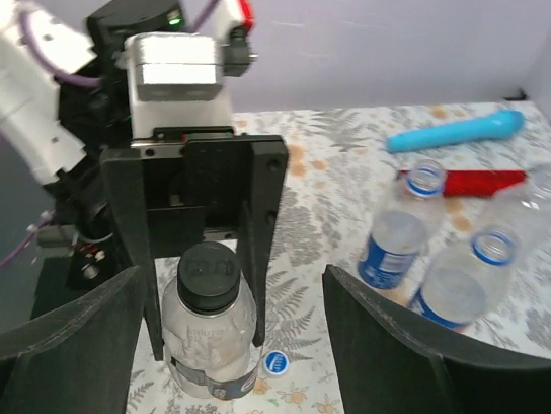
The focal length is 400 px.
Query: Where's the blue bottle cap at (274, 363) relative to the claw, left or right?
Result: Pretty sure it's right.
Query: In the direction the gripper is pointing, how far off is the blue bottle cap at (274, 363) in metres?
Result: The blue bottle cap at (274, 363): 0.092m.
Query: Does the hand's line of travel pass the black cap at (208, 267) at a distance of 0.012m or less?
Result: no
